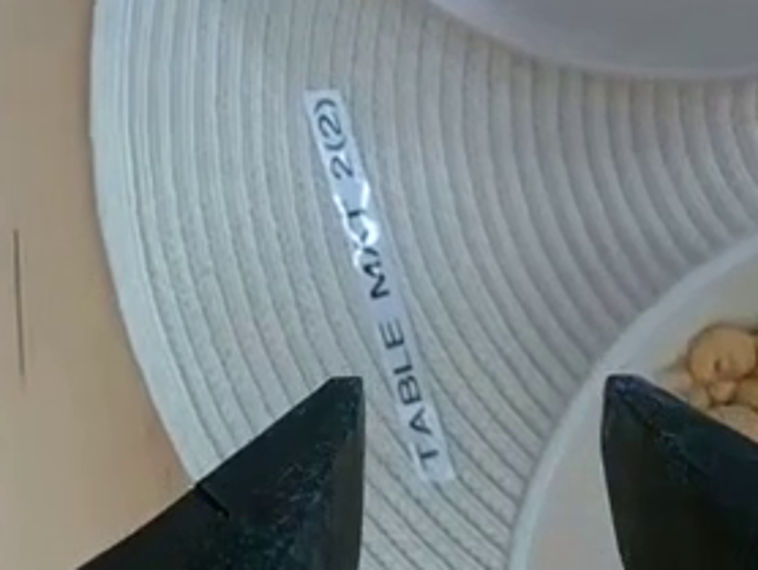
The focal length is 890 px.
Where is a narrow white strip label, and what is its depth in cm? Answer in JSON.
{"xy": [374, 282], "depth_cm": 21.3}
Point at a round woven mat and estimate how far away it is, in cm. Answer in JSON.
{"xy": [235, 200], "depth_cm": 21.4}
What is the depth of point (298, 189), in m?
0.213
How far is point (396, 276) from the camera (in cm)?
21.2
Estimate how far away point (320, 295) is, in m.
0.213
